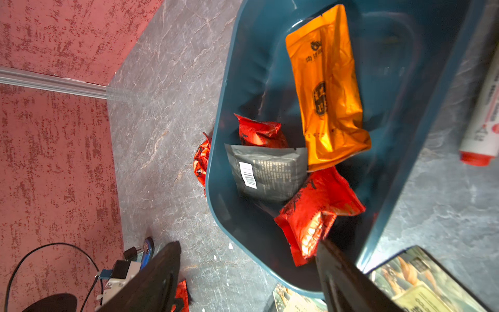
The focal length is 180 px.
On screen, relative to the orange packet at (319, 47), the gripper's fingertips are lower.
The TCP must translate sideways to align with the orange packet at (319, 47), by 0.064 m to the right.
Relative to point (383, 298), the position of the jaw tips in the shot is higher.
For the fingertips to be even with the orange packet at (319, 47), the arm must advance 0.116 m.
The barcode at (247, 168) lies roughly 0.108 m from the fingertips.
